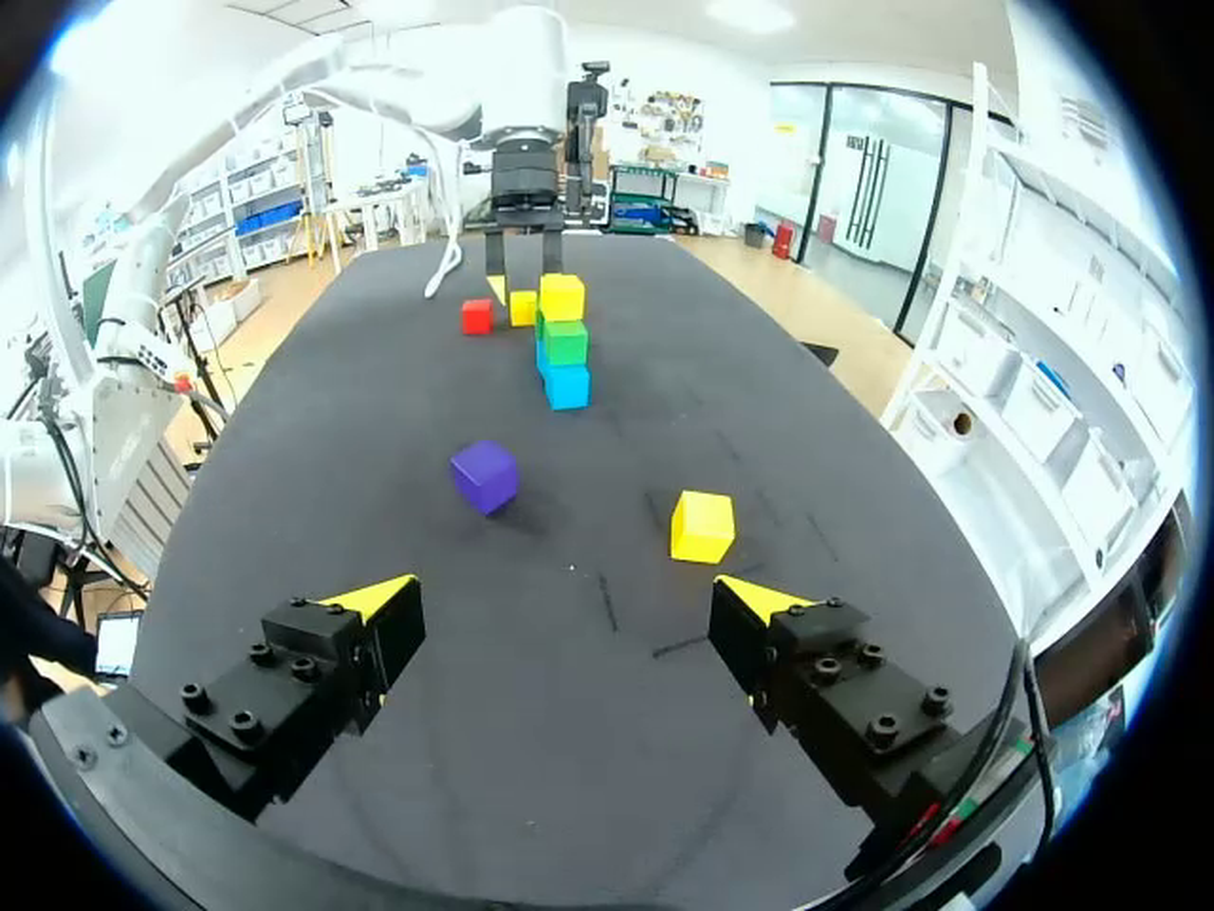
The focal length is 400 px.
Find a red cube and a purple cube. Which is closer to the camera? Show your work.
Red cube: at (478, 312), depth ≈ 40.1 cm
Purple cube: at (482, 469), depth ≈ 22.9 cm
Depths: 22.9 < 40.1
Closer: purple cube
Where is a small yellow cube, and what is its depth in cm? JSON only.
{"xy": [520, 298], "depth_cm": 42.4}
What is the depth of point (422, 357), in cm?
37.5
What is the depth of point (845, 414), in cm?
34.5
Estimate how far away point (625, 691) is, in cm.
16.5
